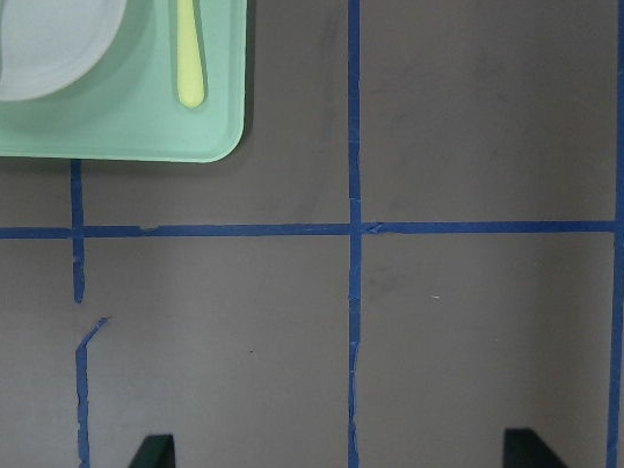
To bring the tool in line with the plate at (63, 16), nudge it left.
The off-center distance of the fork at (191, 92) from the gripper centerline is 4.1 inches to the left.
The vertical component of the fork at (191, 92)'s offset from the gripper axis, in the wrist image, is 6.3 inches up.
Depth-wise, along the approach, the plate at (63, 16) lies in front of the fingers by 12.5 inches.
